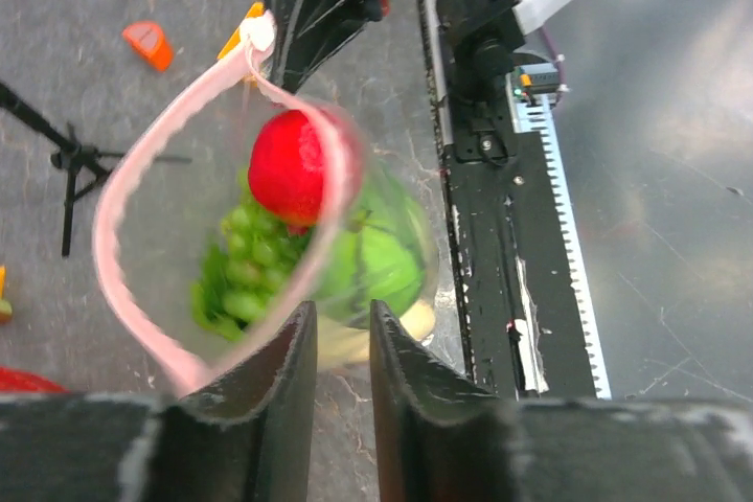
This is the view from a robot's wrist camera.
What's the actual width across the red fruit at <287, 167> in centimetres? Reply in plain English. 4.5 centimetres wide.
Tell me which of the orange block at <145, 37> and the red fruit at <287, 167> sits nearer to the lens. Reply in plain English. The red fruit is in front.
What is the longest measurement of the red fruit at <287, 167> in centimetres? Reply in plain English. I'd put the red fruit at <287, 167> at 6.5 centimetres.
